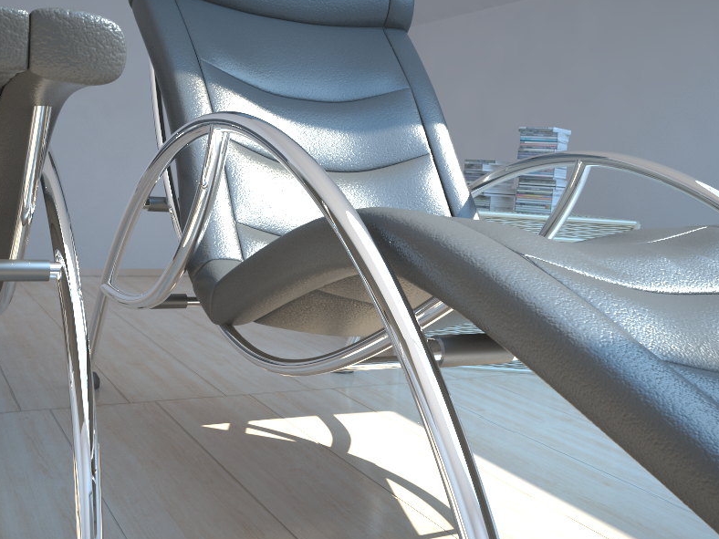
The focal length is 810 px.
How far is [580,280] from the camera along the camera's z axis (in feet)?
2.60

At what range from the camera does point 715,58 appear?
300 cm

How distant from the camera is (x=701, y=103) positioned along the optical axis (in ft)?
10.0

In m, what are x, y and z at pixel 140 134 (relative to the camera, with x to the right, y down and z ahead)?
(-1.14, -0.70, 4.18)

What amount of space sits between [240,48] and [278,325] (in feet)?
2.34

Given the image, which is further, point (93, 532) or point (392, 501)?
point (392, 501)

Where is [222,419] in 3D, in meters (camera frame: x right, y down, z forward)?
(-0.32, 0.35, 1.91)

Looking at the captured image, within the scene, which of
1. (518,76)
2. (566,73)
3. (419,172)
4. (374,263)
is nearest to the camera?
(374,263)

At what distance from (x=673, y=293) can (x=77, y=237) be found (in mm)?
3640

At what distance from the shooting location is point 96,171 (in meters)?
4.09

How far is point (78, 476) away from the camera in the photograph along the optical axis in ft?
3.40

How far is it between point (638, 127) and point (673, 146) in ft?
0.66

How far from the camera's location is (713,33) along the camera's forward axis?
301 centimetres

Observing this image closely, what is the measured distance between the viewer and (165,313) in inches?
127

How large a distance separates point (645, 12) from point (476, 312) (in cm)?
294

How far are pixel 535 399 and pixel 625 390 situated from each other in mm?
1727

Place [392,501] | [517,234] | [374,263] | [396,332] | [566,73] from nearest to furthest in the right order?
[396,332]
[374,263]
[517,234]
[392,501]
[566,73]

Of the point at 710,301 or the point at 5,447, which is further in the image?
the point at 5,447

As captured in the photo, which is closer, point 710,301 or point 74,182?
point 710,301

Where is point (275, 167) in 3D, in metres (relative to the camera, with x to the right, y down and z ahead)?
(-0.17, -0.21, 1.66)

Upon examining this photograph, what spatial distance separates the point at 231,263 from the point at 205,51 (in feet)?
1.80

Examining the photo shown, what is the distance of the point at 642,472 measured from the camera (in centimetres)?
174

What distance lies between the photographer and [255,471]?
1.58m
